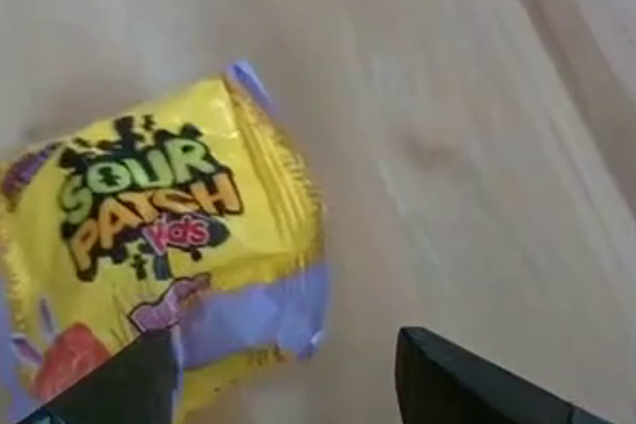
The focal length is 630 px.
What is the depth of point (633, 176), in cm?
12.7
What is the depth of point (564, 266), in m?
0.125
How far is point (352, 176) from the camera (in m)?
0.137
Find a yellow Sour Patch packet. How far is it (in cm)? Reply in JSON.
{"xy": [140, 230], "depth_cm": 12.0}
